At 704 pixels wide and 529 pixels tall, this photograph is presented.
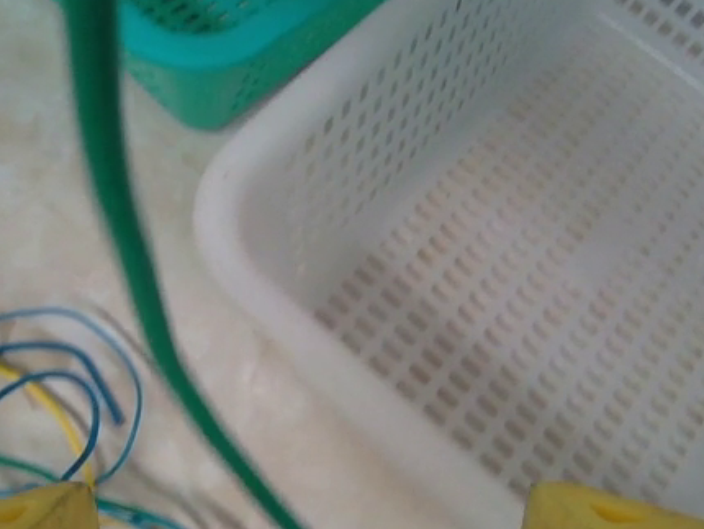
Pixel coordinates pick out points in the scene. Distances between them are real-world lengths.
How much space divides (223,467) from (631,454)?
181mm

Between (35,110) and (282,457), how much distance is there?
20.4 centimetres

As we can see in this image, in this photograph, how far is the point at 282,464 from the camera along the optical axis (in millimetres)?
267

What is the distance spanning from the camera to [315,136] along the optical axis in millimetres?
223

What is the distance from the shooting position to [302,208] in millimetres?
247

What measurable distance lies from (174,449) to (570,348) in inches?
7.32

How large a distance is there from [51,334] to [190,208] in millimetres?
84

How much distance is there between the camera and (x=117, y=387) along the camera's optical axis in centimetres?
26.4

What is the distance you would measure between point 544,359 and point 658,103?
0.178m

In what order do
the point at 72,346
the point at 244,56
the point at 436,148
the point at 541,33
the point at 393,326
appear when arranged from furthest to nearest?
the point at 541,33 → the point at 436,148 → the point at 393,326 → the point at 72,346 → the point at 244,56

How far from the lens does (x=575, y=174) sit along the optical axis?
1.147 ft

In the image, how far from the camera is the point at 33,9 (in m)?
0.326

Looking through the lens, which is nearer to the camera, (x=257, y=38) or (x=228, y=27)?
(x=257, y=38)

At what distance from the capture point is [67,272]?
0.278 m

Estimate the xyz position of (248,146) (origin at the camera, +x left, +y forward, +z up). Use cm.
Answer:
(3.2, 19.9, 3.7)

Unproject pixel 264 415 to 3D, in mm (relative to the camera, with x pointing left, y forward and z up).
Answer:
(38, 273, -64)

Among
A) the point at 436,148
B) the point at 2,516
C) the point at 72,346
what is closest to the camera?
the point at 2,516

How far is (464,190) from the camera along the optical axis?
33.1cm

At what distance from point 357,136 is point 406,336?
94mm

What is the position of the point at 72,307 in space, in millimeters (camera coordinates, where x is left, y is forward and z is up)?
(122, 273, -19)

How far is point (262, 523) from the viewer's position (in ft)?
0.842

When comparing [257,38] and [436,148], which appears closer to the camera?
[257,38]

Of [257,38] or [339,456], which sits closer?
[257,38]
